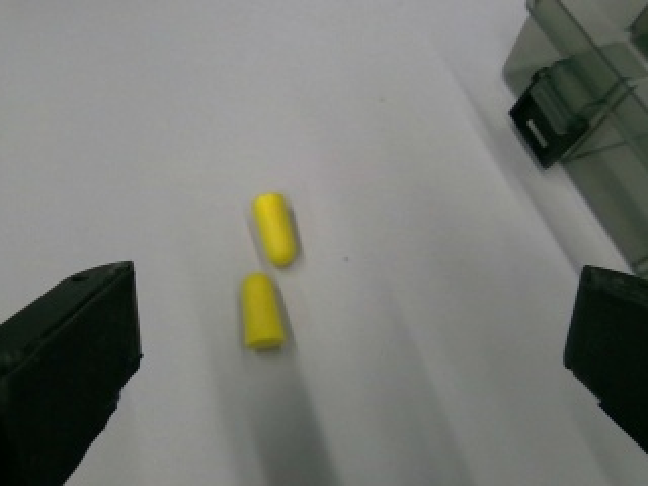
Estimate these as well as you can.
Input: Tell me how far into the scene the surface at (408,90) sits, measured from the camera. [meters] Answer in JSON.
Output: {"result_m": 0.189}
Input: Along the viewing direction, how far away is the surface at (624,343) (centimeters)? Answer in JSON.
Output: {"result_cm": 7.7}
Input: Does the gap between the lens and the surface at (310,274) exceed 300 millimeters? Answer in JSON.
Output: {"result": false}
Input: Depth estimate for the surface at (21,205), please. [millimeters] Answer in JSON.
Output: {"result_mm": 166}
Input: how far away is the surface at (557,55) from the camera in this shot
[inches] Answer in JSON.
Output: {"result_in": 6.0}
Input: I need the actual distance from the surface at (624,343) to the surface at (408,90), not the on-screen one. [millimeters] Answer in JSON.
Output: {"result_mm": 140}
